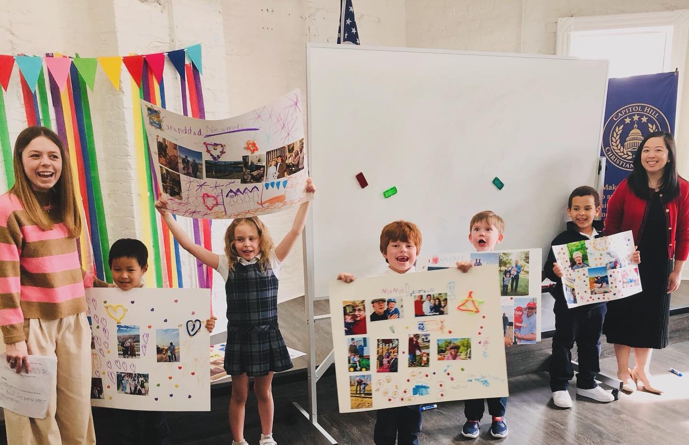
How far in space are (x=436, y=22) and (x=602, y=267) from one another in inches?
116

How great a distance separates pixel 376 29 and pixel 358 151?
262 centimetres

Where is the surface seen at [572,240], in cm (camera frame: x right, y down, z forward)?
(118, 9, 249)

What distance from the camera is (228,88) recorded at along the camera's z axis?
358cm

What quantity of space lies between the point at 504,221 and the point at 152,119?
1.78 m

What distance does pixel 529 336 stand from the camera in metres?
2.21

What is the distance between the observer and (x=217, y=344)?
9.37ft

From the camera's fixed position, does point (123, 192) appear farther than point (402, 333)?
Yes

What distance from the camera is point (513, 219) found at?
255 centimetres

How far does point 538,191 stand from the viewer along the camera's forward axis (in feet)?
8.49

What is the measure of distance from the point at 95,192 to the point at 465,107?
2.06 m

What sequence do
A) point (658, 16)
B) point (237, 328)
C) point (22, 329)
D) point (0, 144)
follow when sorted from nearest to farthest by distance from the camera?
point (22, 329), point (237, 328), point (0, 144), point (658, 16)

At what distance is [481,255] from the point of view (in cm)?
212

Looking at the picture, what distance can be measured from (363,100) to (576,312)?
1.50 meters

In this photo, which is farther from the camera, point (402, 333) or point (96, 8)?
point (96, 8)

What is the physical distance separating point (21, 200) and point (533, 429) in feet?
7.64

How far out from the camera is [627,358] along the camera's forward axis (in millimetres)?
2693

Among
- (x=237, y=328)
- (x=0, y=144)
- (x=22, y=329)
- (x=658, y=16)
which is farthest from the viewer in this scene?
(x=658, y=16)

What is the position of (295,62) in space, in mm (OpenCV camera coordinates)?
(-397, -1297, 3908)

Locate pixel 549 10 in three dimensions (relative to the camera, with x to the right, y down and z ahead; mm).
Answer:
(1739, -1802, 4098)

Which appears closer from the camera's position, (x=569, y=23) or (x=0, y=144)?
(x=0, y=144)

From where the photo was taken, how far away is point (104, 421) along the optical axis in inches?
84.4

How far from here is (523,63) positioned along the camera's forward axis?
245 cm
